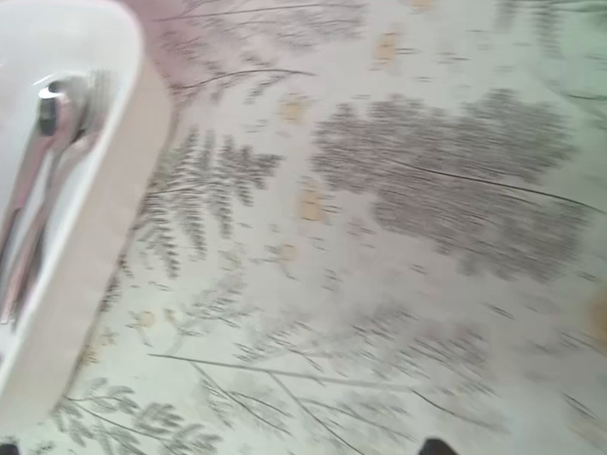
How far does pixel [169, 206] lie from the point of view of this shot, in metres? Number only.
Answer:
0.293
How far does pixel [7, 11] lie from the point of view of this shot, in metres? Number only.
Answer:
0.294
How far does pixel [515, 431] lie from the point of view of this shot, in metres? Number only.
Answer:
0.223
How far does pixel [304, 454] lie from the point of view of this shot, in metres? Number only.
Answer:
0.236
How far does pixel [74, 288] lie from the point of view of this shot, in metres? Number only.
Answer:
0.251
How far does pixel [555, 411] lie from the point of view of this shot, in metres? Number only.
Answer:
0.222
